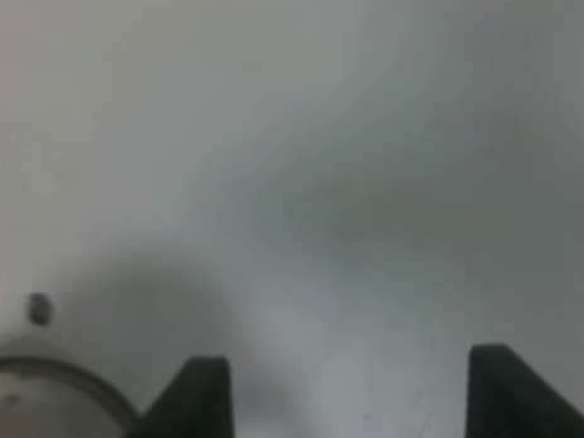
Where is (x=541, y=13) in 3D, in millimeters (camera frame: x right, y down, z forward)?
(109, -90, 329)

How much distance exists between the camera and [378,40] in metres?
0.31

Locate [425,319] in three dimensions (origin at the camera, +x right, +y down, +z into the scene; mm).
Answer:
(50, 38, 290)

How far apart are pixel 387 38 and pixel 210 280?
4.88 inches

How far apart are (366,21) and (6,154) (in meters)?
0.15

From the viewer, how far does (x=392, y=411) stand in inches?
11.03

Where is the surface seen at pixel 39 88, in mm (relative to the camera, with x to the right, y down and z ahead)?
(-92, -48, 282)

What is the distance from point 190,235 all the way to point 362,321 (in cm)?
7.1

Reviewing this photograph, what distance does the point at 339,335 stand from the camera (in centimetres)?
28.2

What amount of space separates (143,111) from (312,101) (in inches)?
2.56

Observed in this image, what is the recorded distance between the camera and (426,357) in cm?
28.7

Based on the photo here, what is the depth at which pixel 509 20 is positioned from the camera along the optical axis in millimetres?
326

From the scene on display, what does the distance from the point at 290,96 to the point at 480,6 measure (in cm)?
9.5

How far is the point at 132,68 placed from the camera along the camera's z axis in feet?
0.95

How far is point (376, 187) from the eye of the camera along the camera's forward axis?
0.30 metres

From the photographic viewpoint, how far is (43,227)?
271mm

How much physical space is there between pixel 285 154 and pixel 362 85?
4.4 centimetres

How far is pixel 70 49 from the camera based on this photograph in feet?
0.94
